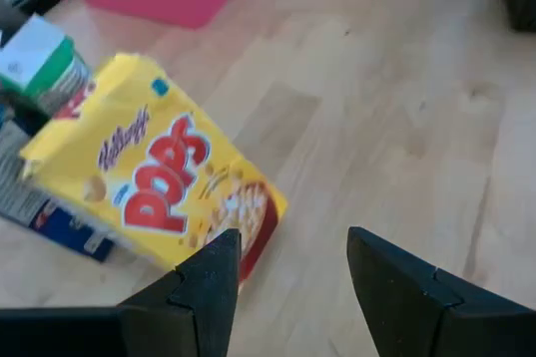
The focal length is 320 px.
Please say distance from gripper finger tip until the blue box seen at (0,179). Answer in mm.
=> 149 mm.
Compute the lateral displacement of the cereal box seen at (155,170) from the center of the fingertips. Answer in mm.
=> 61 mm left.
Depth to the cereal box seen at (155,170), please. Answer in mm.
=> 152 mm.
